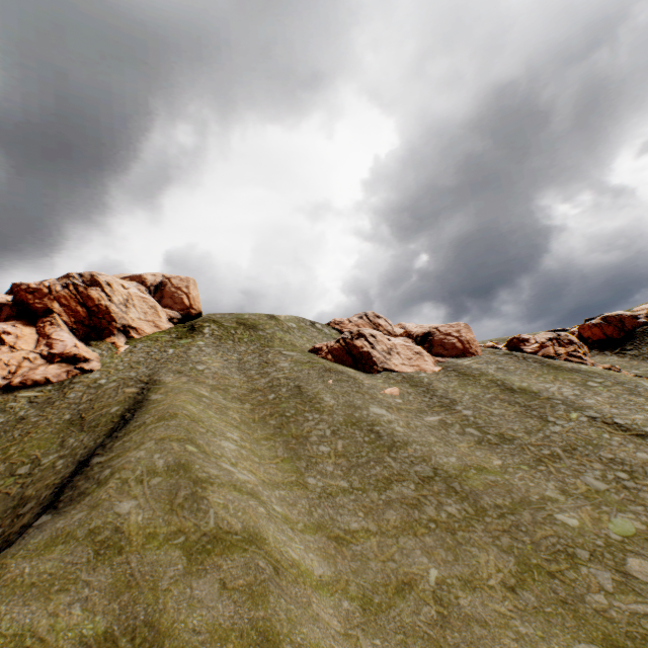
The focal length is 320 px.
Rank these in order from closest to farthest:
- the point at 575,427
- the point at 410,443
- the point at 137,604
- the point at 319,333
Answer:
1. the point at 137,604
2. the point at 410,443
3. the point at 575,427
4. the point at 319,333

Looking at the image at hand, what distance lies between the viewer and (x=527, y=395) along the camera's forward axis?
106ft

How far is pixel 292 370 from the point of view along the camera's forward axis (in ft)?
132

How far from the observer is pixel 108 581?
10945 millimetres

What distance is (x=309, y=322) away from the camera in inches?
2670

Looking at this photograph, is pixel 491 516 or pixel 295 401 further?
pixel 295 401

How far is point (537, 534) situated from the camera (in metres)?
16.9

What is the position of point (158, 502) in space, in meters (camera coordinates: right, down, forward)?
(-7.24, 7.81, 14.16)

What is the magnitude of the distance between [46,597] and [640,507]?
27927mm

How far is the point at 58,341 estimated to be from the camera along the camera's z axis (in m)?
39.2

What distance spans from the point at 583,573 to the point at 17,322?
57.3 metres

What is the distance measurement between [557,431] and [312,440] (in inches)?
774

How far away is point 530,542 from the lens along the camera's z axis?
1652 cm

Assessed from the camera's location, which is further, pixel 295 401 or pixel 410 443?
pixel 295 401

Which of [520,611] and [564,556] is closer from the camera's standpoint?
[520,611]

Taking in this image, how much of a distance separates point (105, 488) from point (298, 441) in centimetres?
1304

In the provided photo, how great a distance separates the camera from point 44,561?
36.7 ft

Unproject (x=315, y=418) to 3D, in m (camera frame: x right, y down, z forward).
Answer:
(-0.75, 8.25, 28.25)

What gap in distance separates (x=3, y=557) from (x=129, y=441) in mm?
8451

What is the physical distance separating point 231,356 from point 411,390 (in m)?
24.5

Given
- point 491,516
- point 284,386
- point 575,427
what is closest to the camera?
point 491,516

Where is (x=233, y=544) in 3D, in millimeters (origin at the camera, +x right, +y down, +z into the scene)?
(-3638, 8841, 13008)

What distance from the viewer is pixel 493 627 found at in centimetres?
1266
